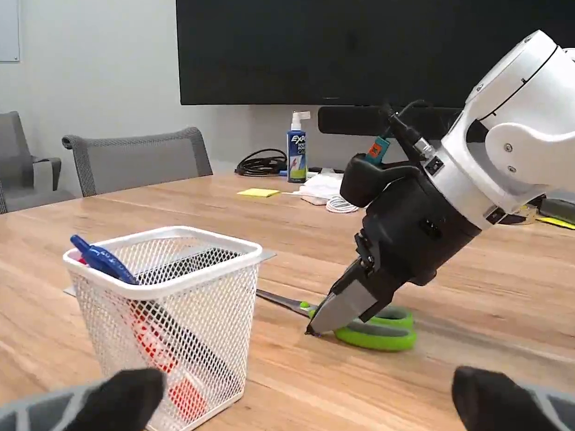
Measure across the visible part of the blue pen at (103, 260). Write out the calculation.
Actual size ≈ 3.6 cm
Edge pixels: (74, 246), (134, 275)
Apparent size = √((134 − 74)² + (275 − 246)²) = 67 px
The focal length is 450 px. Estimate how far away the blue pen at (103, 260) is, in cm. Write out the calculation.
Depth = focal length × actual size ÷ apparent size = 450 × 3.6 ÷ 67 = 24.2 cm
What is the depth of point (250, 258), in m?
0.271
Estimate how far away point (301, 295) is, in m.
0.491
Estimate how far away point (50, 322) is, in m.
0.415
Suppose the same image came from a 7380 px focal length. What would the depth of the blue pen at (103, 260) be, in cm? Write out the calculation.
Depth = focal length × actual size ÷ apparent size = 7380 × 3.6 ÷ 67 = 396.5 cm
